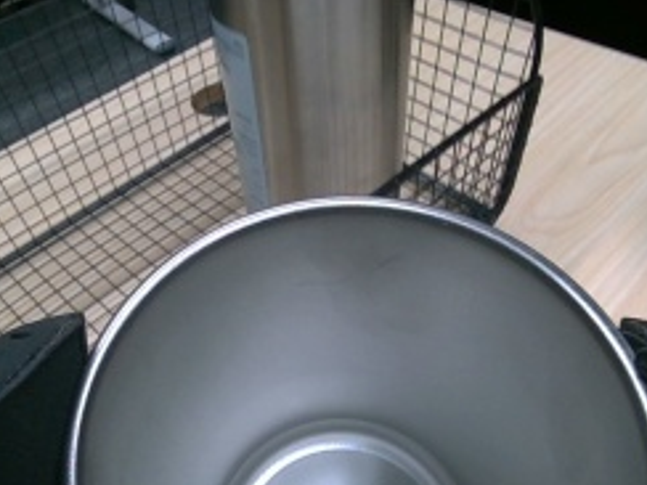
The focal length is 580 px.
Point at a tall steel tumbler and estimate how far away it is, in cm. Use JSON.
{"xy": [314, 49], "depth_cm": 22.2}
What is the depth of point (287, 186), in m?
0.28
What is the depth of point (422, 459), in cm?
11.6
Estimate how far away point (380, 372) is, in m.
0.11
